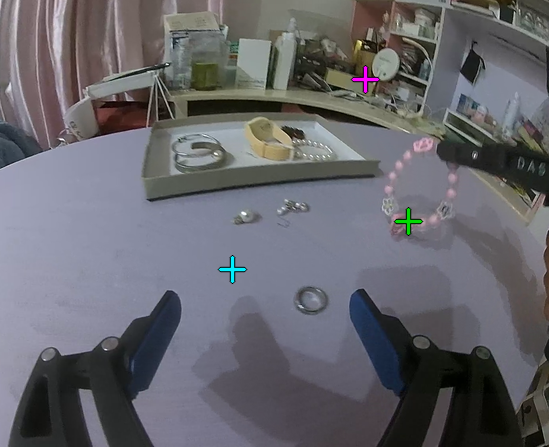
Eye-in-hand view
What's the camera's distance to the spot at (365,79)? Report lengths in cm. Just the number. 95.7
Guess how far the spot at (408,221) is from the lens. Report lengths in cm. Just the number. 19.8
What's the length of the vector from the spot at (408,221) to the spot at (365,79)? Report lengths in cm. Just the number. 106.9
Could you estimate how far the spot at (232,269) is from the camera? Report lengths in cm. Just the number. 17.7
